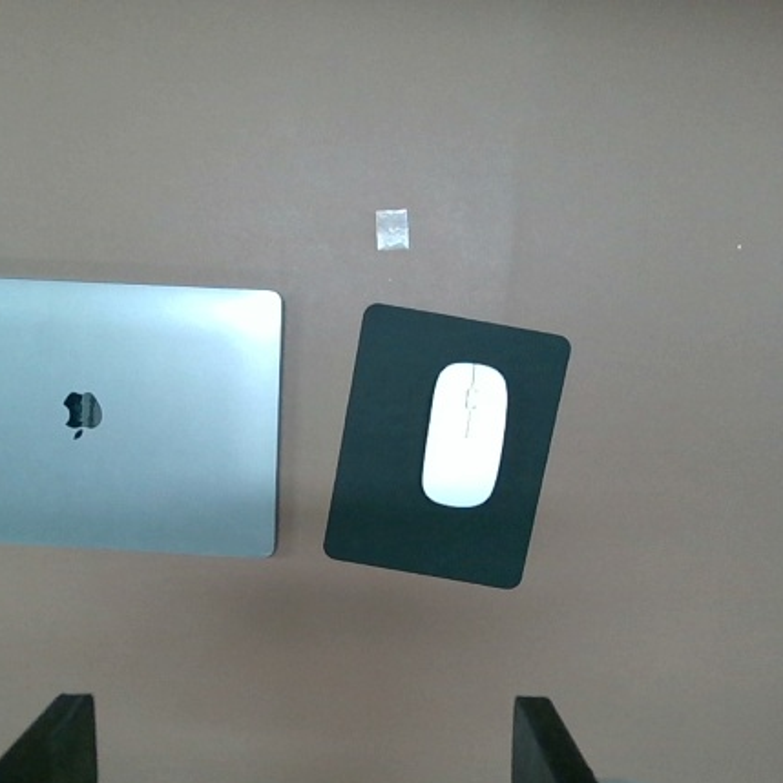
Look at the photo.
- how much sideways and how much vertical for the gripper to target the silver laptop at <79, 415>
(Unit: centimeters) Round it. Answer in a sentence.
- Slide 20 centimetres left and 5 centimetres up.
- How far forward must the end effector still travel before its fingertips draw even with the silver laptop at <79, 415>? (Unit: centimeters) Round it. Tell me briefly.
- Approx. 40 centimetres.
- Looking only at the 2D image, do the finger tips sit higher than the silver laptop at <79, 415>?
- No.
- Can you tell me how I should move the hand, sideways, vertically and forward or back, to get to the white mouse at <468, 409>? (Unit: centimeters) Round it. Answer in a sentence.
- Move 10 centimetres right, 6 centimetres up and 40 centimetres forward.
